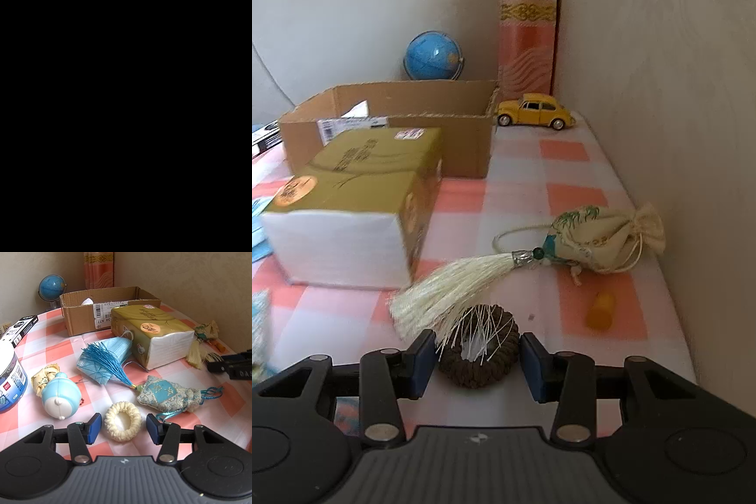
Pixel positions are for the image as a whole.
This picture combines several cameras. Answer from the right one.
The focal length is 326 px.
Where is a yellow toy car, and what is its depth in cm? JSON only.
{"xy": [535, 110], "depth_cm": 40.2}
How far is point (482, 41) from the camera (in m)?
1.025
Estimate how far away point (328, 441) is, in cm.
5.0
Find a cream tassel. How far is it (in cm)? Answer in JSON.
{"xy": [454, 288], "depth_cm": 18.5}
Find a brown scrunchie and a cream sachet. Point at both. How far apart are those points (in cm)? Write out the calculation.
Brown scrunchie: pixel (476, 366), depth ≈ 14.3 cm
Cream sachet: pixel (603, 235), depth ≈ 20.0 cm
Difference across the image ≈ 10.4 cm
Depth difference = 20.0 − 14.3 = 5.7 cm
Distance = √(difference across the image² + depth difference²) = √(10.4² + 5.7²) = 11.9 cm
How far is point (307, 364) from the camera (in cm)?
8.1
